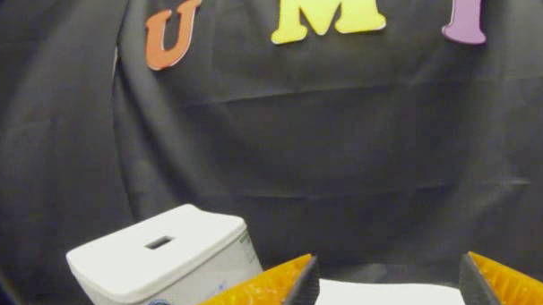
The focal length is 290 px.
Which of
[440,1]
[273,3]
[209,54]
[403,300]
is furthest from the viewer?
[209,54]

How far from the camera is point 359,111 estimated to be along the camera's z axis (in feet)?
2.925

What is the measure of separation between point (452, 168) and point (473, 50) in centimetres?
47.3

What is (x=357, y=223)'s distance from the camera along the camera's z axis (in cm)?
100.1

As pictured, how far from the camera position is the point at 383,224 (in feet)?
3.167

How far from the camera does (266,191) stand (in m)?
1.097

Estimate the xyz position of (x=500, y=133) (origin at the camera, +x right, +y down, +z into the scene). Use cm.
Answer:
(72.0, -7.1, 70.9)

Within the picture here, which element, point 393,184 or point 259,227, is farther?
point 259,227

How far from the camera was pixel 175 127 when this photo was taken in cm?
116.2

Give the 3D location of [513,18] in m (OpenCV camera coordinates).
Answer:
(0.711, -0.521, 0.578)

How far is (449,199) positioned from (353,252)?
0.445m

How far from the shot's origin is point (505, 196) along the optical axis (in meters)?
0.721

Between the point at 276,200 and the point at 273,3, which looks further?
the point at 276,200

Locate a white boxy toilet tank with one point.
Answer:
(159, 259)

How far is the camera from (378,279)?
3.420ft

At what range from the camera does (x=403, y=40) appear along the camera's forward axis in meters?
0.769

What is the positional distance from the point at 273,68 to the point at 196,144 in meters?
0.463

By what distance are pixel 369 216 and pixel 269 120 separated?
0.529 meters
